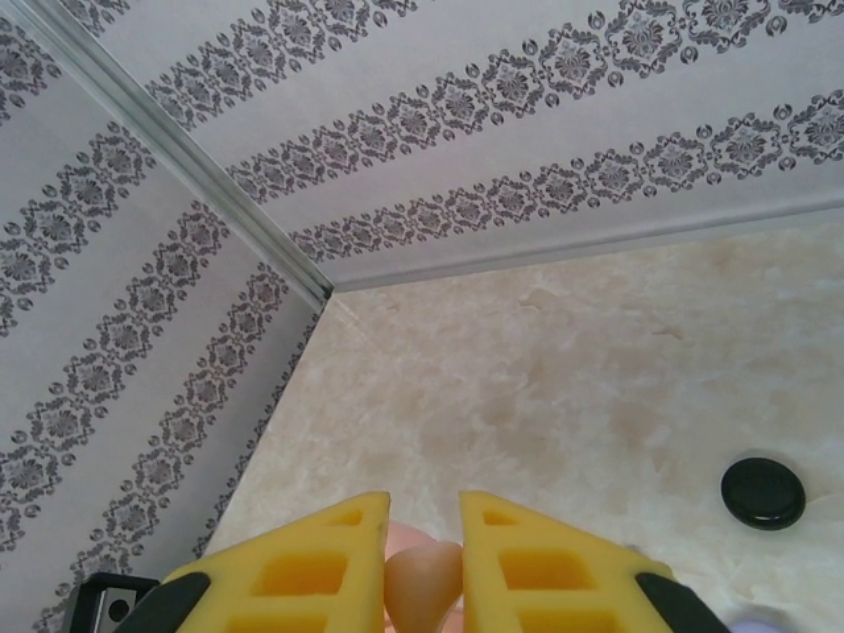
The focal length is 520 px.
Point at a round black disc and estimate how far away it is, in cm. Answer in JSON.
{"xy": [762, 493], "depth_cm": 34.9}
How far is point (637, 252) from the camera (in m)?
0.558
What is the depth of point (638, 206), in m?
0.563
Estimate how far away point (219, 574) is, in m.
0.064
